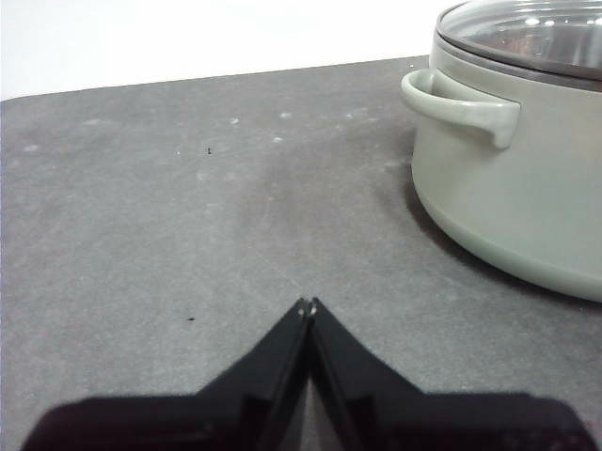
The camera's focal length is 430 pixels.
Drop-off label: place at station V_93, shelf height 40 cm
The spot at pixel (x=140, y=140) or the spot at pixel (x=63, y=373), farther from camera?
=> The spot at pixel (x=140, y=140).
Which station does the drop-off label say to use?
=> The label says to use station V_93.
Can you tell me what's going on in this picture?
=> A pale grey-green pot with a clear lid sits on the right of a mottled grey surface, with the dark tips of a gripper at the bottom of the view.
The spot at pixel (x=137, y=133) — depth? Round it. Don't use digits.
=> Twenty inches.
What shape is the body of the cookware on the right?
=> It is round, with sides that curve in toward the bottom.
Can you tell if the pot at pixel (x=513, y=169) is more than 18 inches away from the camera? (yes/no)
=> No.
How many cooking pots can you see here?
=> There is one pot in view.
